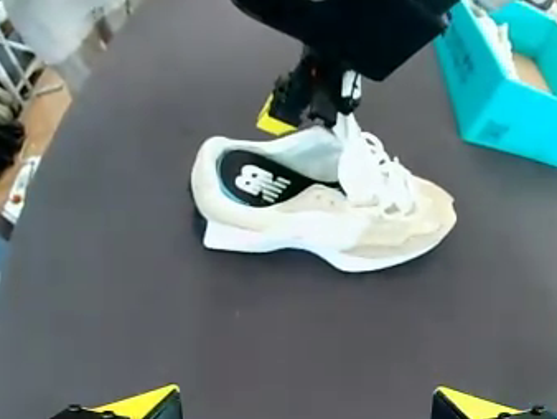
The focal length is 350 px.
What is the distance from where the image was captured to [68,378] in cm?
30.7

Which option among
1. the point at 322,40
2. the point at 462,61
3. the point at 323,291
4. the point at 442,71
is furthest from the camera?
the point at 442,71

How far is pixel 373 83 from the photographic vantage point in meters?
0.527

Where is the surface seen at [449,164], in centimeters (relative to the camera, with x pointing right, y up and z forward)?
(24.0, 7.2, 45.2)

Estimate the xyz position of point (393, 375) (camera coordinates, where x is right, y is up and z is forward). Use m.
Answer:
(0.119, -0.171, 0.317)

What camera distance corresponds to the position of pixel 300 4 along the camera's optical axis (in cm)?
16.4

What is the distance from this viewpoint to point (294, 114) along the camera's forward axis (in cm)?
26.2

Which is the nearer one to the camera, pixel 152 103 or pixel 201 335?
pixel 201 335

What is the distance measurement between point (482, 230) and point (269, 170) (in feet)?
0.947

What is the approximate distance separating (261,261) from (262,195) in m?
0.083

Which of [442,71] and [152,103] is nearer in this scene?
[152,103]

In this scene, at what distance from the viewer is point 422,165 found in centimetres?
44.8

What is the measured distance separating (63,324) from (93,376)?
75 millimetres

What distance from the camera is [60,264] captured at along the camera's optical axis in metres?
0.373

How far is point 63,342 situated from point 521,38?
3.349 ft

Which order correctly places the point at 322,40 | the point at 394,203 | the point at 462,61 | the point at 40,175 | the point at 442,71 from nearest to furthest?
1. the point at 322,40
2. the point at 394,203
3. the point at 40,175
4. the point at 462,61
5. the point at 442,71

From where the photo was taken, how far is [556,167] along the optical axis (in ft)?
1.540

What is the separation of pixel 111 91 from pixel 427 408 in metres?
0.644

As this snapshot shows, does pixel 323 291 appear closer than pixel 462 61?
Yes

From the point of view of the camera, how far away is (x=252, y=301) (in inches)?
14.01

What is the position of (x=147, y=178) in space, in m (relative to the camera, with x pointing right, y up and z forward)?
(-0.170, 0.044, 0.430)

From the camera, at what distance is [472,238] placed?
0.397 m

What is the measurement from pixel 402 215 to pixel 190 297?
0.779 ft
